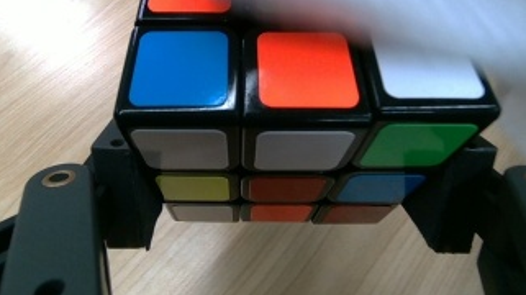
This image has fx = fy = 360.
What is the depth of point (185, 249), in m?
0.145
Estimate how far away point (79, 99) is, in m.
0.198
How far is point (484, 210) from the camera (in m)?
0.071
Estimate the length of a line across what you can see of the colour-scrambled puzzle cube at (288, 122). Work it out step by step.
Actual size ≈ 6.9 cm
Endpoints: (130, 42), (416, 188)
Apparent size = √((416 − 130)² + (188 − 42)²) = 321 px
